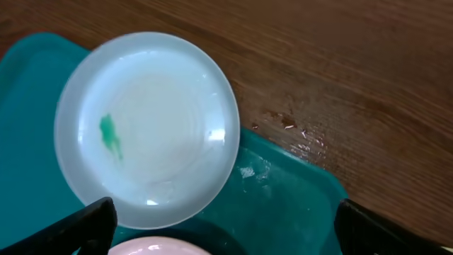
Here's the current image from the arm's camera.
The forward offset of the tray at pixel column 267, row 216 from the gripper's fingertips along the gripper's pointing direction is 10.1 centimeters.
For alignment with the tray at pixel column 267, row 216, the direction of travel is right.
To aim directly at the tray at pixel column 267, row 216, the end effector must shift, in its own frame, down.
